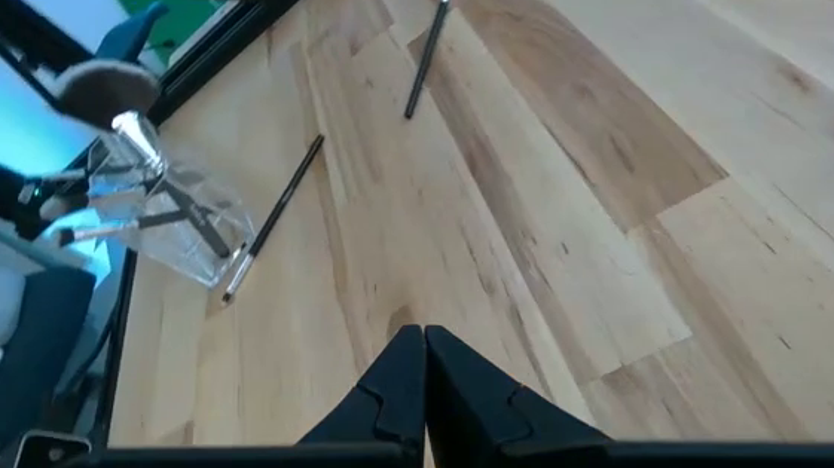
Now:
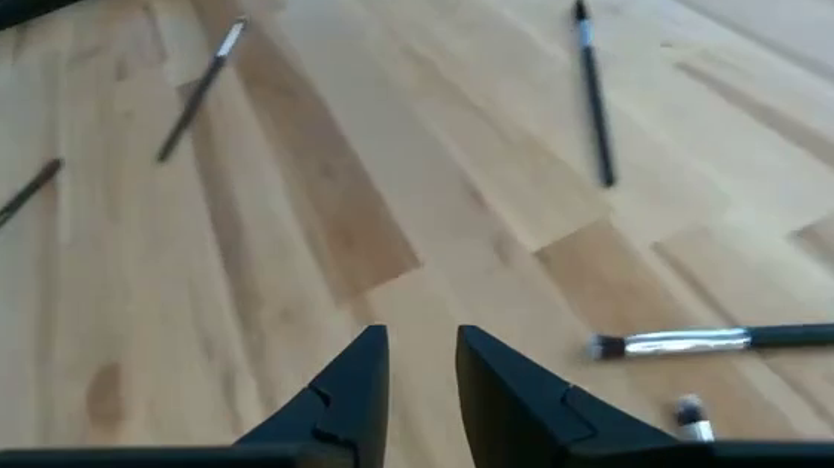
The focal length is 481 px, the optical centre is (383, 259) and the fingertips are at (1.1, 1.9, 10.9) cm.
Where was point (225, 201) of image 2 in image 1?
[477, 143]
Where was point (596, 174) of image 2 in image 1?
out of view
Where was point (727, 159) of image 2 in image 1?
out of view
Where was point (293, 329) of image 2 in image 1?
[573, 261]
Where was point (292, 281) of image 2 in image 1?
[563, 214]
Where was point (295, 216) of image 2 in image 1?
[555, 145]
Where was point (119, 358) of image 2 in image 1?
[409, 301]
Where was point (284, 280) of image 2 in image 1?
[555, 214]
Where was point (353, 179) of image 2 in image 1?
[615, 92]
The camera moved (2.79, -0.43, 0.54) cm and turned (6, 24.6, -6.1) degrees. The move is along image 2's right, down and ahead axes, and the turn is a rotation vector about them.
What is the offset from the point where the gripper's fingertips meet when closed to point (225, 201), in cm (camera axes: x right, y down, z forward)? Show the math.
Same point in image 1: (477, 143)
Lens distortion: small
Corrected for the turn = (477, 143) rotated by (-6, -24.6, 6.1) degrees = (277, 195)
Shift in x = 277 - 225 = 52 px
Pixels from centre = 277 - 383 = -106 px
Depth = (focal length * move right - pixels from centre * move ahead) / shift = (481 * 2.79 - (-106) * 0.54) / 52 = (1341.99 - (-57.24)) / 52 = 1399.23 / 52 = 26.9 cm
Right of the camera = (x - centre x) * depth / focal length = (225 - 383) * 26.9 / 481 = -8.8 cm
Down from the camera = (y - centre y) * depth / focal length = (201 - 259) * 26.9 / 481 = -3.2 cm
From the fingertips = (right, down, depth) - fingertips = (-8.8, -3.2, 26.9) - (1.1, 1.9, 10.9) = (-9.9, -5.1, 16.0) cm
Between the fingers? no
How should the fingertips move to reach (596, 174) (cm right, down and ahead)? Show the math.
Same point in image 1: out of view, so can't triangulate
Estimated depth ~ 23.0 cm
Right of the camera = (x - centre x) * depth / focal length = (596 - 383) * 23.0 / 481 = 10.2 cm
Down from the camera = (y - centre y) * depth / focal length = (174 - 259) * 23.0 / 481 = -4.1 cm
From the fingertips = (right, down, depth) - fingertips = (10.2, -4.1, 23.0) - (1.1, 1.9, 10.9) = (9.1, -6.0, 12.1) cm
Between the fingers? no
